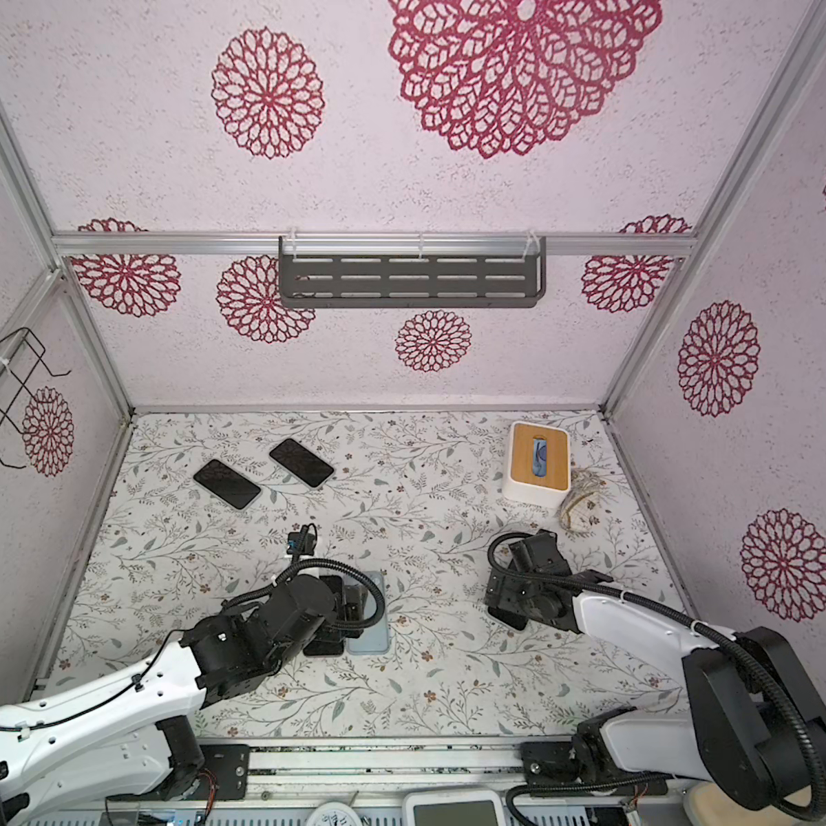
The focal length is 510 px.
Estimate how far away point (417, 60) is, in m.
0.74
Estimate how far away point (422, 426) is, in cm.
121.1
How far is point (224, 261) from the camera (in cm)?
98.7
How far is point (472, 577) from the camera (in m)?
0.96
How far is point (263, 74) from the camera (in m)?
0.76
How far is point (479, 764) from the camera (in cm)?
77.8
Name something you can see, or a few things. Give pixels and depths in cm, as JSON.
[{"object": "white wooden-top tissue box", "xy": [539, 456], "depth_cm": 110.5}]
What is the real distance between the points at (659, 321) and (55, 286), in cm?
118.6
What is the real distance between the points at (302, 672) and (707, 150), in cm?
109.4
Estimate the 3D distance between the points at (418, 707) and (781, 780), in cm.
48.8
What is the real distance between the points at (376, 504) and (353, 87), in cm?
72.1
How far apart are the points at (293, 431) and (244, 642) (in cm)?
67.1
